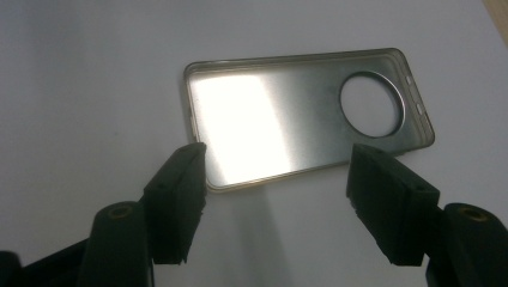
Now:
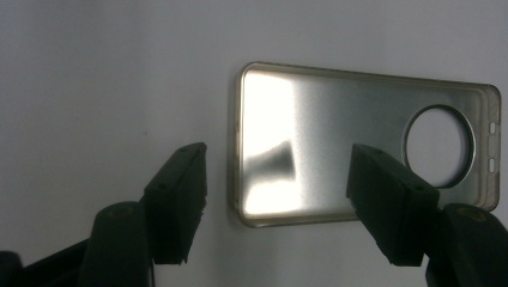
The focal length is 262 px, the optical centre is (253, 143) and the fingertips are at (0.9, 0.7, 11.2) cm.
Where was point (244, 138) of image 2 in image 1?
[199, 122]
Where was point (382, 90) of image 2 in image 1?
[307, 68]
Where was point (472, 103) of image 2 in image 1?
[386, 65]
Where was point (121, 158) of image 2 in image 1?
[99, 157]
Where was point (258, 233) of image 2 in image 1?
[232, 197]
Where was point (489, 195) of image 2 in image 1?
[427, 133]
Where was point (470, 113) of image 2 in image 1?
[387, 73]
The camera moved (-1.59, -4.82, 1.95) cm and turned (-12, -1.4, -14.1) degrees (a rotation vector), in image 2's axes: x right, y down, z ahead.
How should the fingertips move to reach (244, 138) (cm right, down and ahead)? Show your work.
Same point in image 1: (199, 122)
Lens distortion: small
Without the rotation = (199, 122) rotated by (12, 1.4, 14.1) degrees = (217, 53)
Shift in y = 53 - 138 = -85 px
Pixels from centre = 53 - 143 = -90 px
Depth = (focal length * move down - pixels from centre * move ahead) / shift = (262 * (-4.82) - (-90) * 1.95) / (-85) = (-1262.84 - (-175.5)) / (-85) = -1087.34 / (-85) = 12.8 cm
Right of the camera = (x - centre x) * depth / focal length = (244 - 253) * 12.8 / 262 = -0.4 cm
Down from the camera = (y - centre y) * depth / focal length = (138 - 143) * 12.8 / 262 = -0.2 cm
Offset = (right, down, depth) - fingertips = (-0.4, -0.2, 12.8) - (0.9, 0.7, 11.2) = (-1.3, -0.9, 1.6) cm
Between the fingers? no
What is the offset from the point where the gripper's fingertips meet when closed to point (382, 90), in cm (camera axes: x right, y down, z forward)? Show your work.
Same point in image 1: (307, 68)
Lens distortion: small
Without the rotation = (307, 68) rotated by (12, 1.4, 14.1) degrees = (344, 22)
Shift in y = 22 - 90 = -68 px
Pixels from centre = 22 - 143 = -121 px
Depth = (focal length * move down - pixels from centre * move ahead) / shift = (262 * (-4.82) - (-121) * 1.95) / (-68) = (-1262.84 - (-235.95)) / (-68) = -1026.89 / (-68) = 15.1 cm
Right of the camera = (x - centre x) * depth / focal length = (382 - 253) * 15.1 / 262 = 7.4 cm
Down from the camera = (y - centre y) * depth / focal length = (90 - 143) * 15.1 / 262 = -3.1 cm
Offset = (right, down, depth) - fingertips = (7.4, -3.1, 15.1) - (0.9, 0.7, 11.2) = (6.5, -3.8, 3.9) cm
Between the fingers? no
